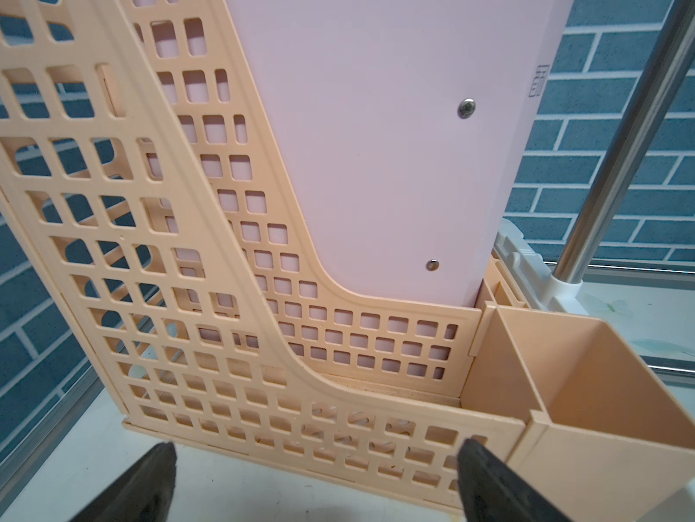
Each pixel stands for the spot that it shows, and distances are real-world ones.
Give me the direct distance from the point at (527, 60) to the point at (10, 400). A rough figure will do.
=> Just about 46 cm.
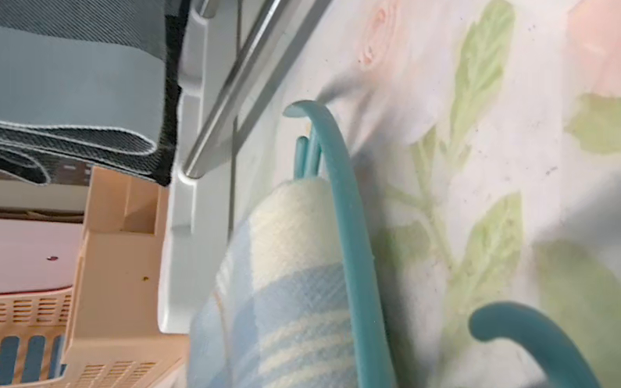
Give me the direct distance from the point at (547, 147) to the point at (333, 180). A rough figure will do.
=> Just about 8 cm.
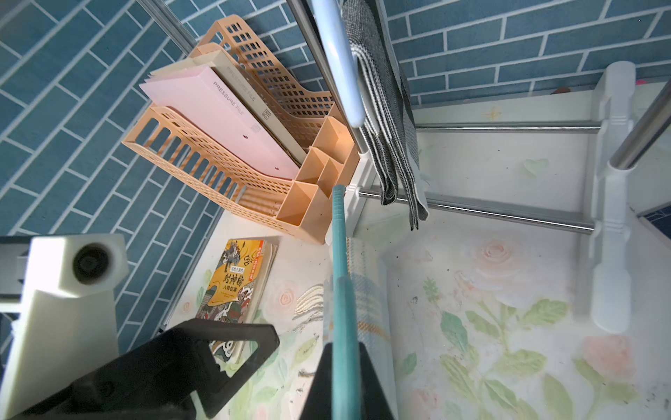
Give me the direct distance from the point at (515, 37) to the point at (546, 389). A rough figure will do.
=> Just about 50 cm.
